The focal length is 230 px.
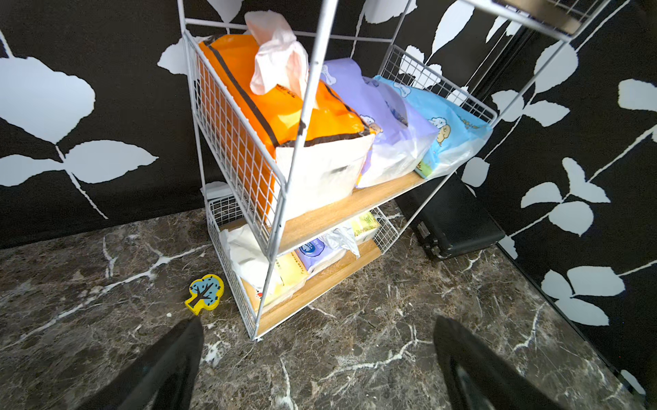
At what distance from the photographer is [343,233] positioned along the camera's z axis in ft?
1.327

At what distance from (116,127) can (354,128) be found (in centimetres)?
34.6

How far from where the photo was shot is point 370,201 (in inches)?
9.12

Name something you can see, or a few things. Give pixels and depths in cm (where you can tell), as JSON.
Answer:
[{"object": "orange-and-white box", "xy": [284, 117], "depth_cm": 14.8}, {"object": "light blue pack", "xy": [444, 133]}, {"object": "lilac pack", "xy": [377, 117], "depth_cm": 21.8}]

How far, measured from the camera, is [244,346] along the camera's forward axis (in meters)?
0.338

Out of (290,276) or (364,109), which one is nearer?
(364,109)

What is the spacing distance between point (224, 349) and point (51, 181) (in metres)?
0.334

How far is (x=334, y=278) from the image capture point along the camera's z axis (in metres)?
0.429

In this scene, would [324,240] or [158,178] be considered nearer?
[324,240]

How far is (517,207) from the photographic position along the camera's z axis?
0.660m

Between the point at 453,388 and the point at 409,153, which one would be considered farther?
the point at 409,153

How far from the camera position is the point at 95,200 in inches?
14.89

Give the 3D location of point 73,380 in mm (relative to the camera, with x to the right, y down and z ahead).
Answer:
(-294, 202, 272)

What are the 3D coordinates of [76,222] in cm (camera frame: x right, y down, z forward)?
(-40.6, 3.7, 37.9)

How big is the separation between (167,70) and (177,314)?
31.9 cm

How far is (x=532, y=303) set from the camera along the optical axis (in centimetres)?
54.5

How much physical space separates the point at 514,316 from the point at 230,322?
1.930ft

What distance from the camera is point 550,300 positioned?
1.975ft
